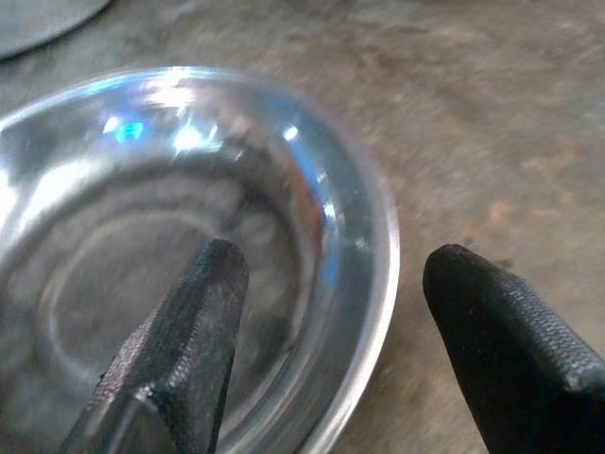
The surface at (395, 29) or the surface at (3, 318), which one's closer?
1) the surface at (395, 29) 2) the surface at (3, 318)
2
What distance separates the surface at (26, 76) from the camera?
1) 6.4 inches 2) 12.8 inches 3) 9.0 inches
3
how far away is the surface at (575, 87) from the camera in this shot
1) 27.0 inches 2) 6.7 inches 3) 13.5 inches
2
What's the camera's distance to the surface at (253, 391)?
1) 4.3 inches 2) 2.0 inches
1
